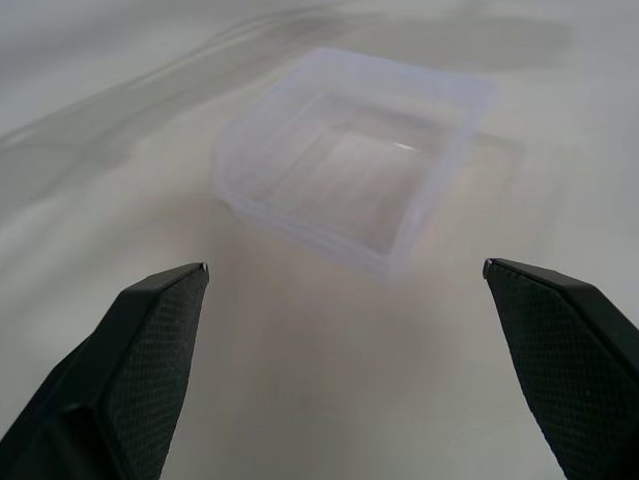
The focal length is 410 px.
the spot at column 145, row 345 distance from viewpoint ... 7 cm.
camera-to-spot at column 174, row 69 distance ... 33 cm.
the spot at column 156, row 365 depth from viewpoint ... 7 cm.
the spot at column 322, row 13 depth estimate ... 36 cm.
